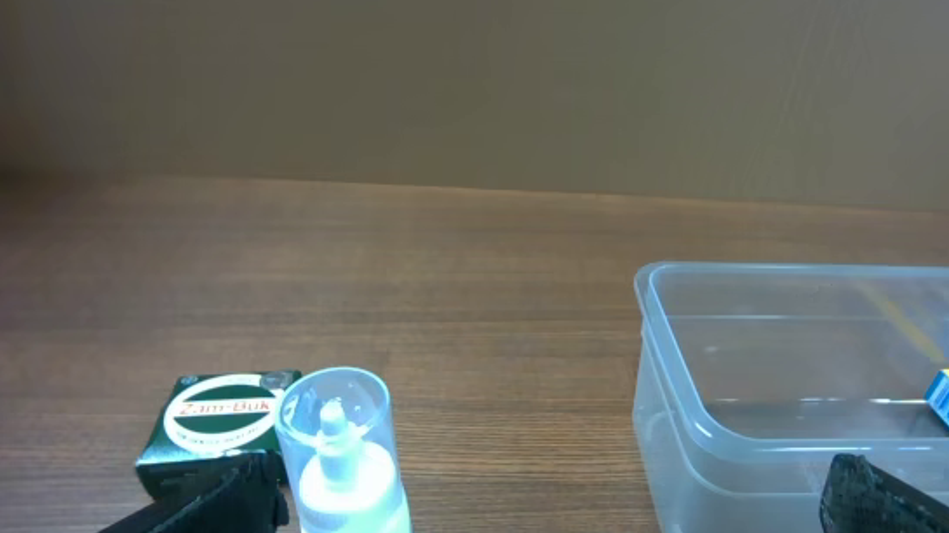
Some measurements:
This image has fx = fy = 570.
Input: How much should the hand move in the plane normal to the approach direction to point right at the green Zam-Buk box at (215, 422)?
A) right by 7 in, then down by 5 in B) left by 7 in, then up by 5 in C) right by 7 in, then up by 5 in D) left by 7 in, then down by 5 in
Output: D) left by 7 in, then down by 5 in
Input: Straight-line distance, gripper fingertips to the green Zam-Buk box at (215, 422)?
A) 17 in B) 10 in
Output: B) 10 in
